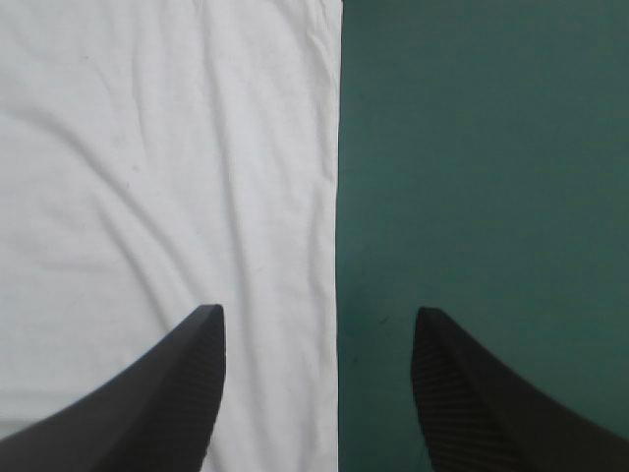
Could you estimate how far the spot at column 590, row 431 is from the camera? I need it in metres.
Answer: I'd say 0.070m.
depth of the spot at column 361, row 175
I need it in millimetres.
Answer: Around 340mm.
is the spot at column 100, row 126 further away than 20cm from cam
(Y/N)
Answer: Y.
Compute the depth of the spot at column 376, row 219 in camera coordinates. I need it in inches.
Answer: Approximately 13.2in.
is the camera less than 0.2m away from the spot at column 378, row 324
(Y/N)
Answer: N.
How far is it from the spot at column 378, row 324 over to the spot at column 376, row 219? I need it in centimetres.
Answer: About 7.0cm apart.
